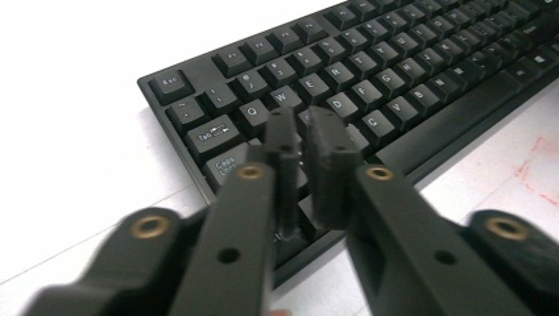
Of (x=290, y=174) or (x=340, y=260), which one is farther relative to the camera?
(x=340, y=260)

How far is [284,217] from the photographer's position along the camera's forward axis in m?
0.084

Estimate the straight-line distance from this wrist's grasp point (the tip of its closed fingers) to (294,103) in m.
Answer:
0.049

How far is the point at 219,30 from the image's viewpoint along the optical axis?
0.662 feet

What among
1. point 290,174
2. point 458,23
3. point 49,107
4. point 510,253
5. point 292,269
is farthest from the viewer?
point 458,23

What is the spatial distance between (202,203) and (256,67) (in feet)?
0.269

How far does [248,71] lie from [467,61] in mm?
140

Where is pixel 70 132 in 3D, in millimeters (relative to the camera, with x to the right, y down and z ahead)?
(-112, -14, 152)

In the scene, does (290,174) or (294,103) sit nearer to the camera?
(290,174)

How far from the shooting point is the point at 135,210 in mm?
135

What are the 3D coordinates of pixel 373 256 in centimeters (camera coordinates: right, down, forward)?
(2.2, 2.3, 6.6)

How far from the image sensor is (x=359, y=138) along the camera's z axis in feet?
0.472

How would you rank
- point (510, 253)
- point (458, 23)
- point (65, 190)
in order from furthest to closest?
point (458, 23)
point (65, 190)
point (510, 253)

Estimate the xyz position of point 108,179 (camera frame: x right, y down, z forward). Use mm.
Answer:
(-85, 11, 141)

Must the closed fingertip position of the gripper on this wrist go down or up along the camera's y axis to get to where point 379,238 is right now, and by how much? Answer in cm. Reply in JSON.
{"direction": "down", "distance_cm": 2.2}

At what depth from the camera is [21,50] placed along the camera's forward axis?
177 mm

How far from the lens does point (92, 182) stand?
0.458ft

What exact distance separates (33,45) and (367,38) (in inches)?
8.37

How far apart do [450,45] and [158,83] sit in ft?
0.596

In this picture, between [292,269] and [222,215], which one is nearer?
[222,215]

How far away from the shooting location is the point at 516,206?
0.509 ft

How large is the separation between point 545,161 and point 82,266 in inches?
10.00

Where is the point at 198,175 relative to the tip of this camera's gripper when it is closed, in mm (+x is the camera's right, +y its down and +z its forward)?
(-41, 13, 21)

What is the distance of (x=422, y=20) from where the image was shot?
0.199m

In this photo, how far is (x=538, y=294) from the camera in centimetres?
4.7

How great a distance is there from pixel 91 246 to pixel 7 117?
9.2cm

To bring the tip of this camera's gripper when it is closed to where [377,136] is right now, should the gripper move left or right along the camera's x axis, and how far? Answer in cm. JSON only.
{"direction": "right", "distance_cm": 4.5}
